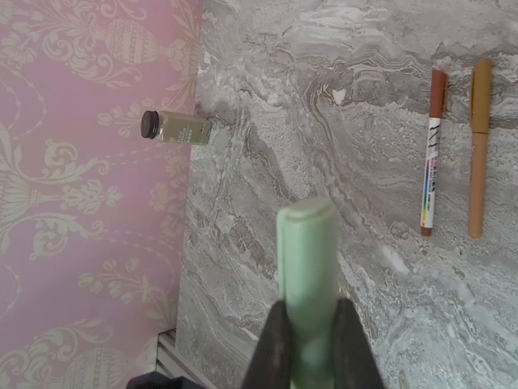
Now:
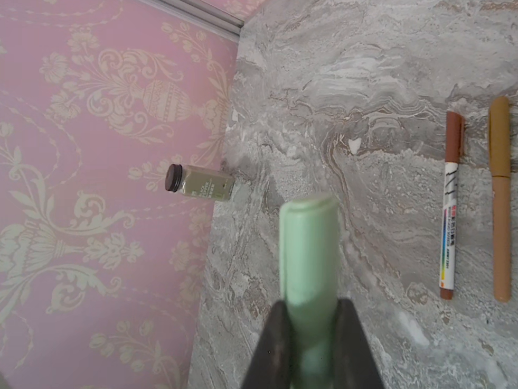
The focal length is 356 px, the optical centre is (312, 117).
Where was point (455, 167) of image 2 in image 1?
[439, 122]
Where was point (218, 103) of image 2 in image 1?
[186, 43]
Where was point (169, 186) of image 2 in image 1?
[146, 134]
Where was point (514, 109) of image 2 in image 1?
[495, 70]
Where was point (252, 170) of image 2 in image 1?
[231, 115]
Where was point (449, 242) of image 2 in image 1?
[430, 188]
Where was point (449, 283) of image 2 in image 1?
[429, 223]
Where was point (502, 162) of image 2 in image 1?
[482, 120]
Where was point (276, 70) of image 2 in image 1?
[251, 12]
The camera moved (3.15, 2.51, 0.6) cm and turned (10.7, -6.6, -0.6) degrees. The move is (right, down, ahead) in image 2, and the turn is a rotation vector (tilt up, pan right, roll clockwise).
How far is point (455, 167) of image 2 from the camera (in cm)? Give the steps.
Same point in image 1: (439, 122)
Lens distortion: small
Corrected for the turn = (439, 122) rotated by (-10.7, 6.6, 0.6) degrees = (490, 193)
Disparity in x = 490 - 455 = 35 px
Pixels from centre = 490 - 312 = 178 px
Depth = (focal length * move right - pixels from centre * move ahead) / disparity = (356 * 3.15 - 178 * 0.6) / 35 = (1121.4 - 106.8) / 35 = 1014.6 / 35 = 29.0 cm
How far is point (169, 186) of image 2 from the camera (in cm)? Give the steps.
Same point in image 1: (146, 134)
Lens distortion: small
Corrected for the turn = (146, 134) rotated by (-10.7, 6.6, 0.6) degrees = (190, 198)
Disparity in x = 190 - 169 = 21 px
Pixels from centre = 190 - 312 = -122 px
Depth = (focal length * move right - pixels from centre * move ahead) / disparity = (356 * 3.15 - (-122) * 0.6) / 21 = (1121.4 - (-73.2)) / 21 = 1194.6 / 21 = 56.9 cm
